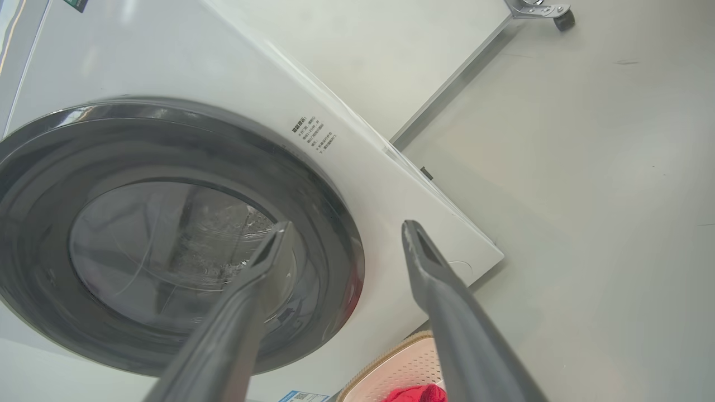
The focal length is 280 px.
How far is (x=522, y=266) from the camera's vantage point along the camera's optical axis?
522mm

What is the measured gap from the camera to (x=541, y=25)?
32.39 inches

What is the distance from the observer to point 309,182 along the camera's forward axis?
0.350m

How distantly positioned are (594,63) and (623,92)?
0.467ft

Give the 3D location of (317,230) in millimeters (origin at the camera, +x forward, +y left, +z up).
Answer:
(395, 58, -12)

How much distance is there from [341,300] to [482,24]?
0.946 meters

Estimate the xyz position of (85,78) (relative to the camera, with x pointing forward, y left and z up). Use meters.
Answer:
(0.264, 0.278, 0.147)

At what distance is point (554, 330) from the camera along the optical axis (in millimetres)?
428

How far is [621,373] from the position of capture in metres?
0.342

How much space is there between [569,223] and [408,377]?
413mm

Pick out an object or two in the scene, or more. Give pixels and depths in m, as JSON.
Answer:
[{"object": "basket", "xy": [392, 371], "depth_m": 0.506}]

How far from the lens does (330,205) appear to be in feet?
1.220

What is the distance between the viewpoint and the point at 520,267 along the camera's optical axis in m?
0.523

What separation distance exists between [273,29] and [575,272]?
2.979 feet

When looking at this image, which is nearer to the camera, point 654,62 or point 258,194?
point 258,194

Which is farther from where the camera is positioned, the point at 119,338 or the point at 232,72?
the point at 119,338

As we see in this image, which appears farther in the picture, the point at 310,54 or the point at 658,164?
the point at 310,54

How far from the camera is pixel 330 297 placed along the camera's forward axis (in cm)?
45.6
